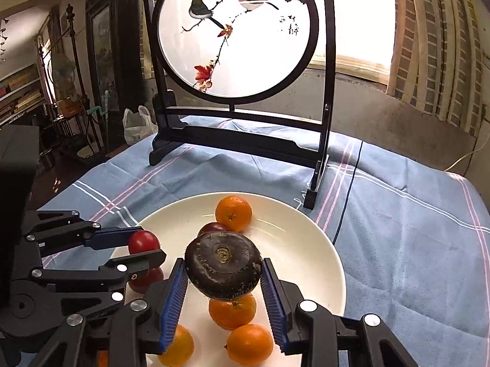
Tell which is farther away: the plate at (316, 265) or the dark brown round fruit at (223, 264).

The plate, by depth.

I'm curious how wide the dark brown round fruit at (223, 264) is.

About 40 mm across.

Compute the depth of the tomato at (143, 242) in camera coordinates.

Close to 178 mm.

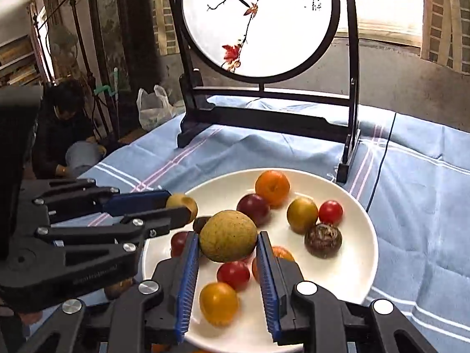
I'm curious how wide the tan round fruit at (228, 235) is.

About 27 mm across.

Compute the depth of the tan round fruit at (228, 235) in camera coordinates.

Close to 113 mm.

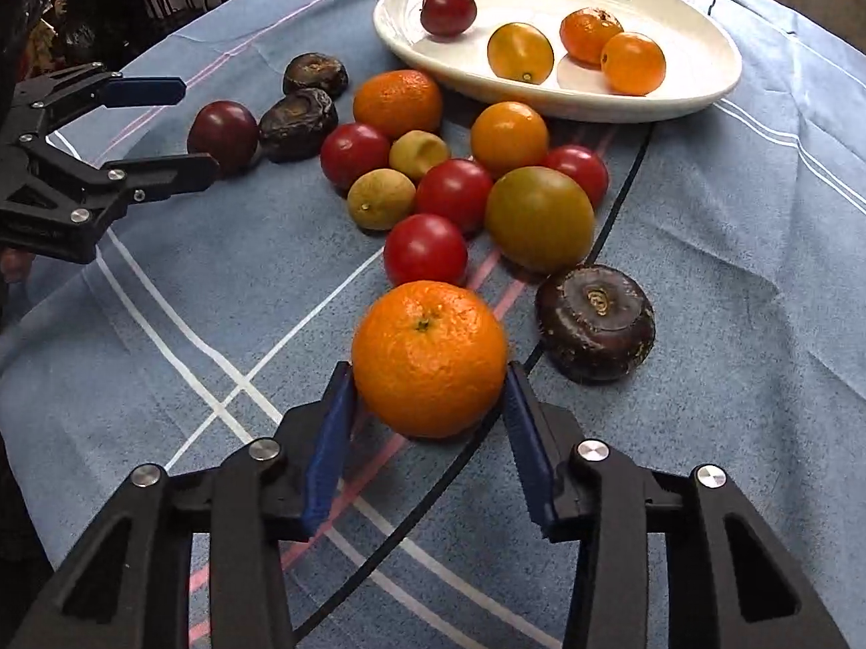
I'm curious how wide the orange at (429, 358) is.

About 43 mm across.

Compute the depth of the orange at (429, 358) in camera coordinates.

Close to 100 mm.

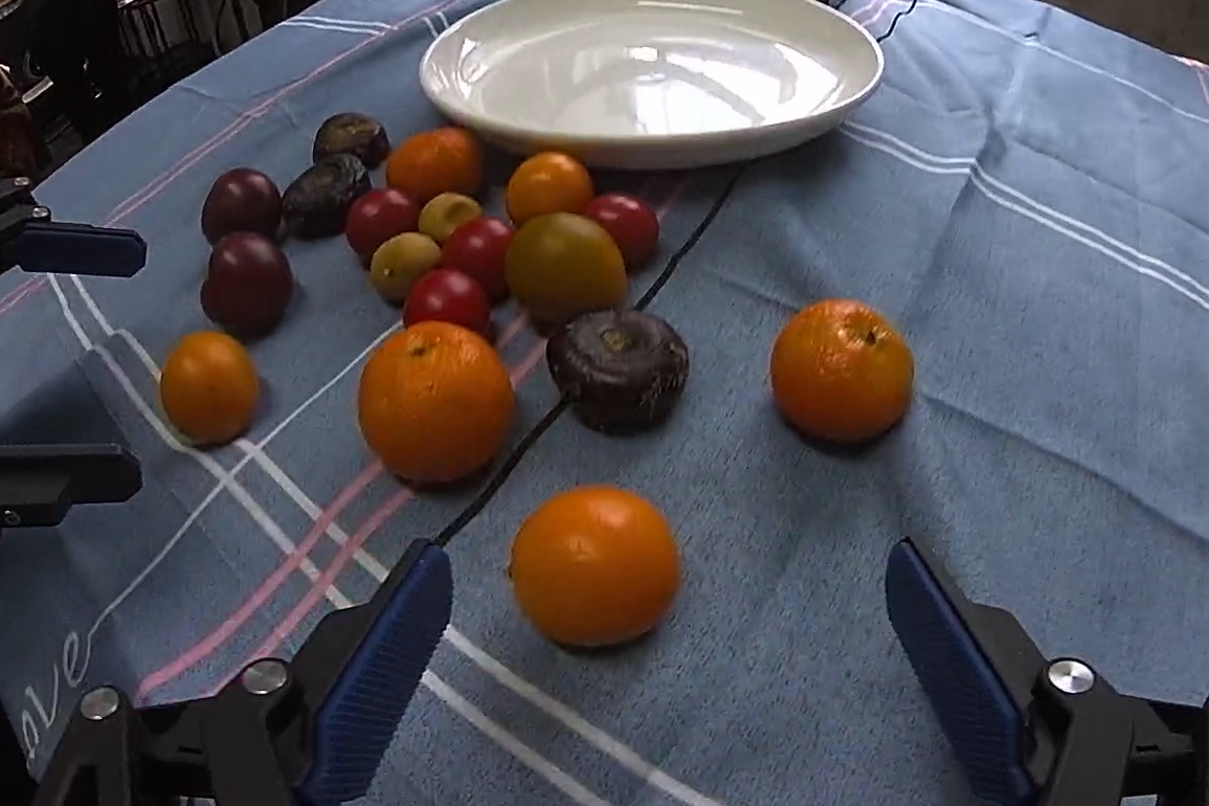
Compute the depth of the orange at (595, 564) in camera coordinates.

Close to 132 mm.

